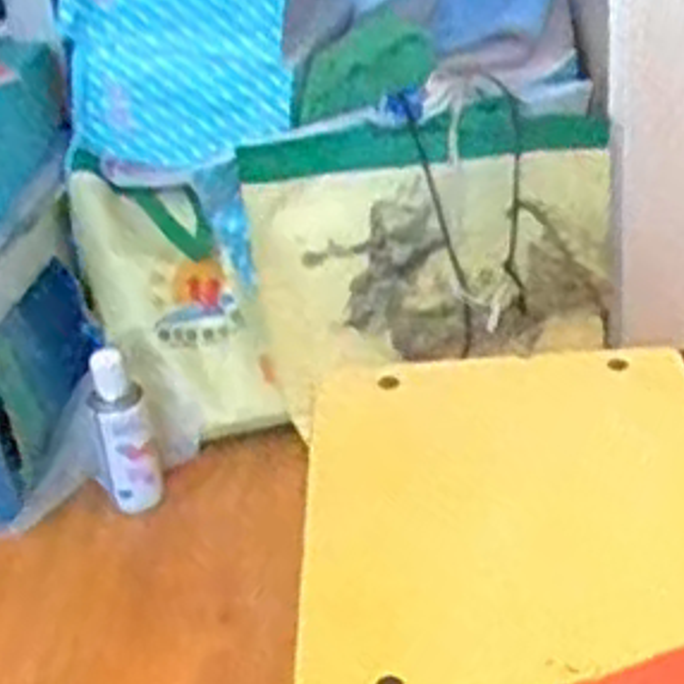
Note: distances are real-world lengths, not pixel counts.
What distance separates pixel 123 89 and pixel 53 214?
6.54 inches

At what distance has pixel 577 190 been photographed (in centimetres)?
137.4

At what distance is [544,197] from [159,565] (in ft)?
1.83

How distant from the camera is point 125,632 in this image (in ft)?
4.46

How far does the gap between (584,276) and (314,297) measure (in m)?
0.29

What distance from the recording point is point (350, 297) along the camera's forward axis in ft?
4.57

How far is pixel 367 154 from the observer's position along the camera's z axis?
1.36m

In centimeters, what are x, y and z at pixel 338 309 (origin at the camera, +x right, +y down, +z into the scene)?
(-0.4, -3.4, 141.2)

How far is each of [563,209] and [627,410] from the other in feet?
1.84

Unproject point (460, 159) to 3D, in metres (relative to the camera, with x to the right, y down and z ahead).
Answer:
(0.117, -0.179, 1.326)

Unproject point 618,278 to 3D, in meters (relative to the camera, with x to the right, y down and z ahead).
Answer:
(0.294, -0.067, 1.419)

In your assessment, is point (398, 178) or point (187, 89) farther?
point (187, 89)

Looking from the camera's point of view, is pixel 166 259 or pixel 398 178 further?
pixel 166 259

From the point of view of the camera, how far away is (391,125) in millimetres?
1350

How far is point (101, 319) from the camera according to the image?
60.16 inches

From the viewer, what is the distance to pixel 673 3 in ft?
4.30

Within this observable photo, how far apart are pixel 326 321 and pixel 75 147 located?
0.34m

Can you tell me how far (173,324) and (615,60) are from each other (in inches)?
21.31

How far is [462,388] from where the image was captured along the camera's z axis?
862 millimetres

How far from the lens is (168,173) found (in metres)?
1.51

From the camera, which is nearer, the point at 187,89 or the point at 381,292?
the point at 381,292
